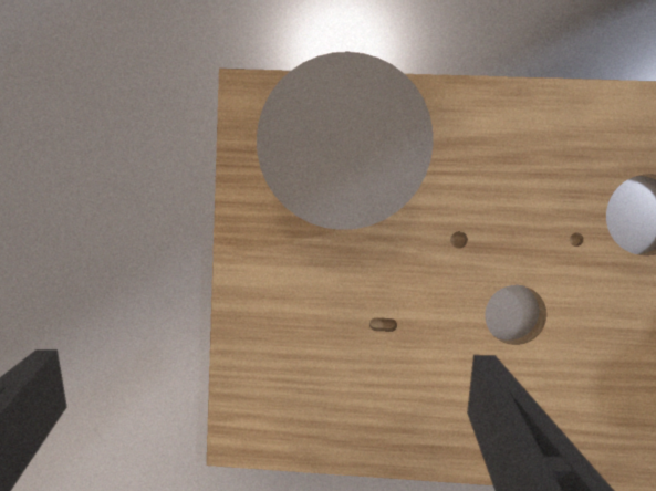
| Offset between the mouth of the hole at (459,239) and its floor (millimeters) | 6 |
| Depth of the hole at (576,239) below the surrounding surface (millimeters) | 4 |
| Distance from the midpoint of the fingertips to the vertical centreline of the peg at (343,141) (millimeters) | 52 |
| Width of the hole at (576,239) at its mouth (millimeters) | 5 |
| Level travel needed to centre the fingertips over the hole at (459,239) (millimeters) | 58 |
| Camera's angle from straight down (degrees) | 3 |
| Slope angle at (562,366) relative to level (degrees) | 0 |
